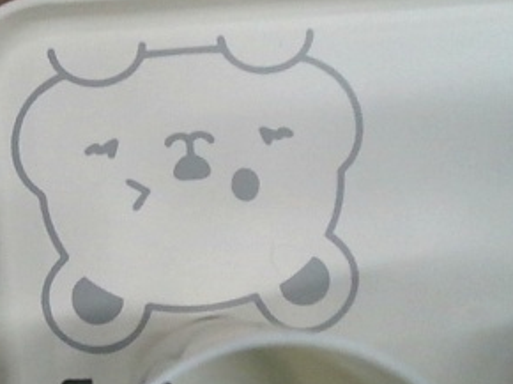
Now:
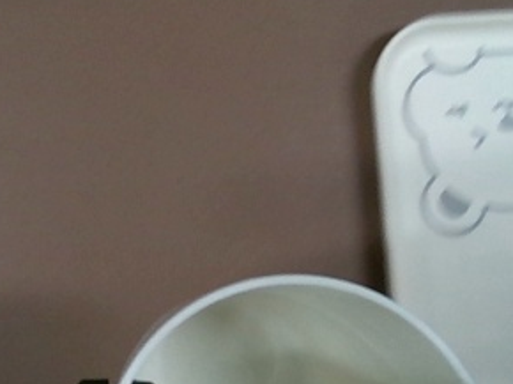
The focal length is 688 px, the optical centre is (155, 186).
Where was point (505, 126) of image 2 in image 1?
[183, 173]
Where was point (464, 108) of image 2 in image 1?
[115, 144]
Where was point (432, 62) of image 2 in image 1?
[62, 68]
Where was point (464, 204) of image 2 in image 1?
[113, 302]
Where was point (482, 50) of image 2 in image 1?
[145, 46]
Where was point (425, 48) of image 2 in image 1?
[49, 44]
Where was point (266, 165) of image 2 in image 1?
out of view
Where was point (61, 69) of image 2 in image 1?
out of view
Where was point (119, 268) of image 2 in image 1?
out of view
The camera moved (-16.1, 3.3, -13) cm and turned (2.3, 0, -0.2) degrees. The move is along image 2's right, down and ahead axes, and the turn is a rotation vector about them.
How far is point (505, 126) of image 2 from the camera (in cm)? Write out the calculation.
In image 1: (183, 173)
Lens distortion: small
With the camera's turn undone = (183, 173) rotated by (-2.3, 0, 0.2) degrees = (183, 201)
Disparity in x = 183 − 505 = -322 px
Pixels from centre = 183 − 155 = 28 px
Depth = (focal length × move right − pixels from centre × move ahead) ÷ disparity = (688 × (-16.1) − 28 × (-13)) ÷ (-322) = (-11076.8 − (-364)) ÷ (-322) = -10712.8 ÷ (-322) = 33.3 cm
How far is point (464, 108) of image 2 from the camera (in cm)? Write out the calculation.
In image 1: (115, 144)
Lens distortion: small
With the camera's turn undone = (115, 144) rotated by (-2.3, 0, 0.2) degrees = (115, 172)
Disparity in x = 115 − 464 = -349 px
Pixels from centre = 115 − 155 = -40 px
Depth = (focal length × move right − pixels from centre × move ahead) ÷ disparity = (688 × (-16.1) − (-40) × (-13)) ÷ (-349) = (-11076.8 − 520) ÷ (-349) = -11596.8 ÷ (-349) = 33.2 cm
